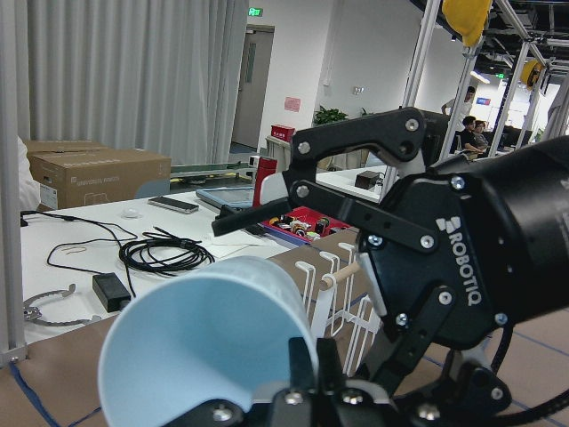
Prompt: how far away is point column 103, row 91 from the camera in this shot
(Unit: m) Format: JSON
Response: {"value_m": 3.577}

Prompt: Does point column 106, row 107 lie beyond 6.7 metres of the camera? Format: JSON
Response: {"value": false}

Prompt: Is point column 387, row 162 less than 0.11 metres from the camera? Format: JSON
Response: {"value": false}

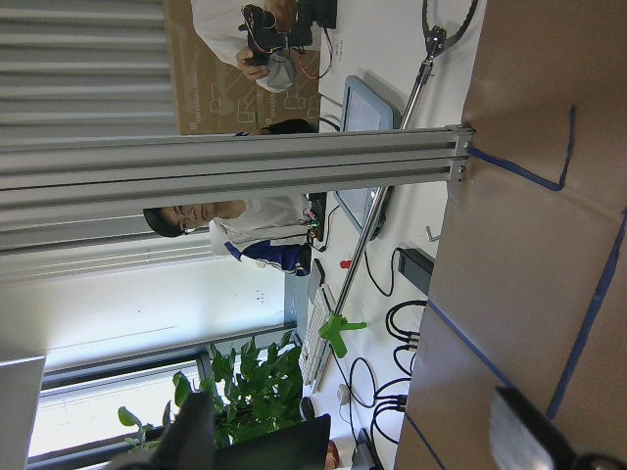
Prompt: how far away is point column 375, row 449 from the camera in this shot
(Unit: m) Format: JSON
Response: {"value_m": 1.102}

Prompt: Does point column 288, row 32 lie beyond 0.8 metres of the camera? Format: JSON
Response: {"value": true}

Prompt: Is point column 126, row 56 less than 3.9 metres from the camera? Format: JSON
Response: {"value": true}

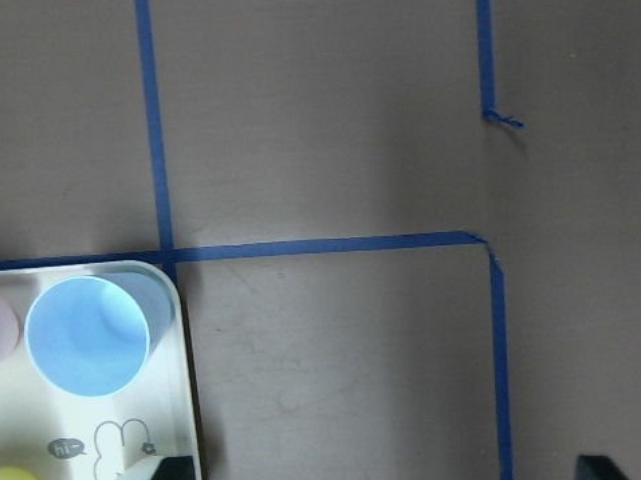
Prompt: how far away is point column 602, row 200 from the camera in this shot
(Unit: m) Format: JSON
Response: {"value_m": 0.442}

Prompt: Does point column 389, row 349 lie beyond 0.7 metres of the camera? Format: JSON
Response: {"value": false}

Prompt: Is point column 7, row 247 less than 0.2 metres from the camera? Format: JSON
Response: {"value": false}

